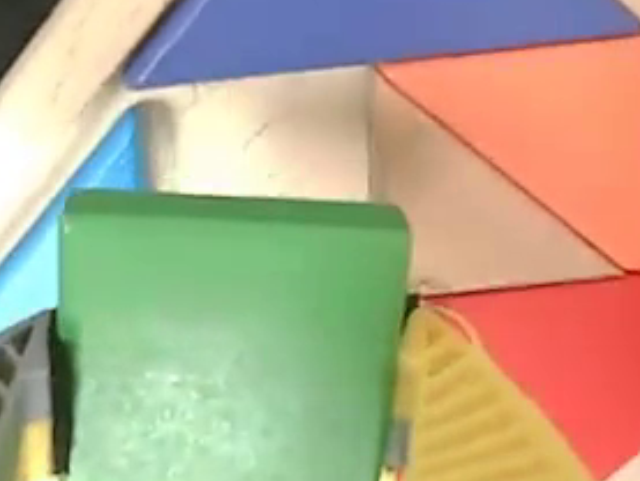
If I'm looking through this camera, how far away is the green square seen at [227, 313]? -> 0.116 m
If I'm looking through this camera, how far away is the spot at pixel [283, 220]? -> 0.115 m
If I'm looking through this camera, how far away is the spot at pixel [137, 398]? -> 0.119 m
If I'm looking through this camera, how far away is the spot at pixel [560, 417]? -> 0.168 m
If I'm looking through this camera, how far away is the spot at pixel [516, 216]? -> 0.150 m
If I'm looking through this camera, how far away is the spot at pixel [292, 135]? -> 0.143 m
